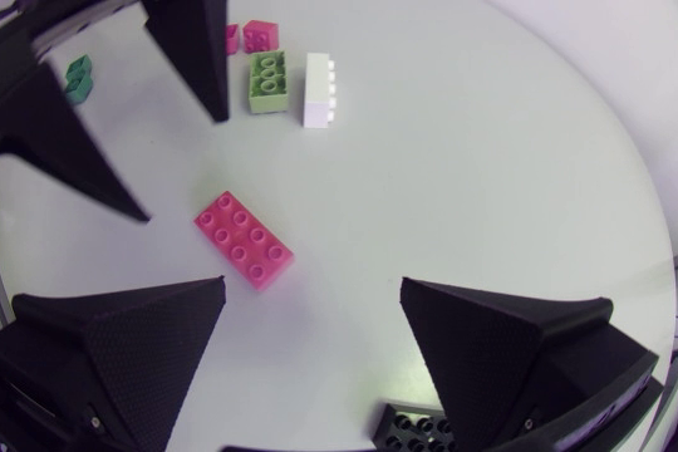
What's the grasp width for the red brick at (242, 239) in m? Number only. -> 0.030
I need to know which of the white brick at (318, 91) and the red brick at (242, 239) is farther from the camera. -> white brick
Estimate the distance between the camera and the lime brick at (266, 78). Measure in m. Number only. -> 0.219
